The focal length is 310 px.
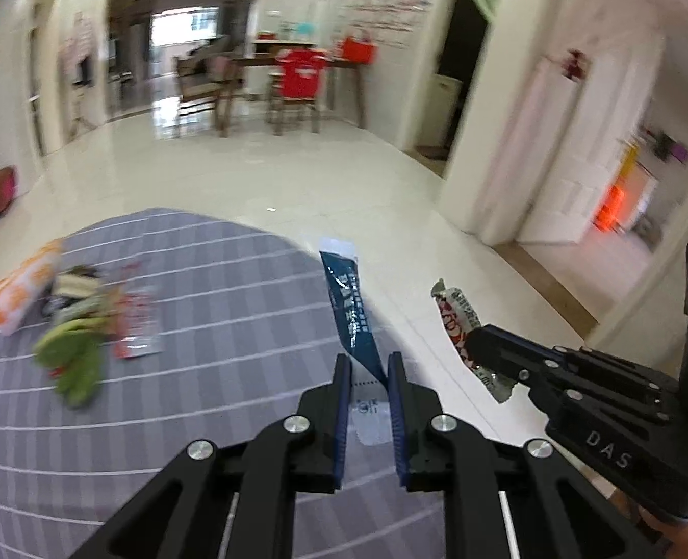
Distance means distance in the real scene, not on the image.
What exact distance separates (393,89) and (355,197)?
1341mm

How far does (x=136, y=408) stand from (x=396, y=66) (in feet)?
9.422

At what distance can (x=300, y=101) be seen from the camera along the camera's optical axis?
7.805 ft

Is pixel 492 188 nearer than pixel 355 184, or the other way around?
pixel 492 188

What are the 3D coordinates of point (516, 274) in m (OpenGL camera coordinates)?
(0.912, 0.031, -1.489)

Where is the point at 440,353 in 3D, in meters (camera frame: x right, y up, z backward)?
(0.345, -0.268, -1.072)

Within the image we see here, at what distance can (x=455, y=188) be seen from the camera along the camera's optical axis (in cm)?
164.5

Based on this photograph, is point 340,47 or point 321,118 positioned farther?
point 321,118

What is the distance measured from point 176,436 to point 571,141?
74.80 inches

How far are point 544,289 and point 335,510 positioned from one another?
168.0 cm

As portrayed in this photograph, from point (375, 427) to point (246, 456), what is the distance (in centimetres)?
5.8

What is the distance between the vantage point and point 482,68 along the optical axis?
3.953 feet

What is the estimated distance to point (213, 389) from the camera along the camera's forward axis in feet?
0.606

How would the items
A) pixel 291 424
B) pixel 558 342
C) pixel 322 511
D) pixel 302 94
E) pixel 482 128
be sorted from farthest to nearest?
pixel 302 94 → pixel 482 128 → pixel 558 342 → pixel 322 511 → pixel 291 424

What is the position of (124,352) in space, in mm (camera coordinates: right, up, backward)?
(-168, -54, -192)

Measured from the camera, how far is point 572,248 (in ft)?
6.052

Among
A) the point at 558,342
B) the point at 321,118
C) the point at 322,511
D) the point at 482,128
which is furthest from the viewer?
the point at 321,118

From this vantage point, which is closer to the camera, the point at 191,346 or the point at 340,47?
the point at 191,346

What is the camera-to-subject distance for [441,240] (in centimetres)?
159.5

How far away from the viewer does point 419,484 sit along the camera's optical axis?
64mm

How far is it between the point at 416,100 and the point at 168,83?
3.756m

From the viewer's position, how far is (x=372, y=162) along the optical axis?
2246 mm

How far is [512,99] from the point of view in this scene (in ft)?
3.733
